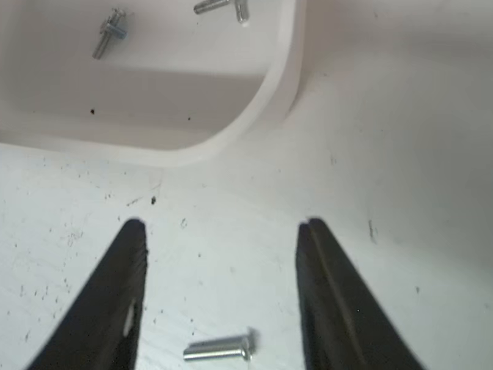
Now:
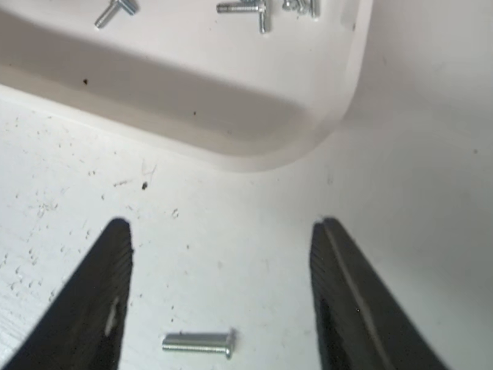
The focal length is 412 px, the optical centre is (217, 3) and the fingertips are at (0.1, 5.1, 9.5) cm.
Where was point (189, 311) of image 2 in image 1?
[207, 322]
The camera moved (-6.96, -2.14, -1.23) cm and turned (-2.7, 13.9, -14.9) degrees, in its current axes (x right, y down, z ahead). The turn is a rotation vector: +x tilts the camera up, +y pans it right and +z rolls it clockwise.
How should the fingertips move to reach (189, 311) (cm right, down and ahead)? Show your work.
In image 1: (207, 322)
Lens distortion: small
With the camera's turn undone = (207, 322) rotated by (2.7, -13.9, 14.9) degrees = (25, 284)
Parallax in x = 25 - 189 = -164 px
Pixels from centre = 25 - 217 = -192 px
Depth = (focal length · move right - pixels from centre · move ahead) / parallax = (412 · (-6.96) - (-192) · (-1.23)) / (-164) = (-2867.52 - 236.16) / (-164) = -3103.68 / (-164) = 18.9 cm
Right of the camera ≈ -1.3 cm
Down from the camera ≈ 13.2 cm
From the fingertips = (right, down, depth) - fingertips = (-1.3, 13.2, 18.9) - (0.1, 5.1, 9.5) = (-1.4, 8.1, 9.4) cm
Between the fingers? no
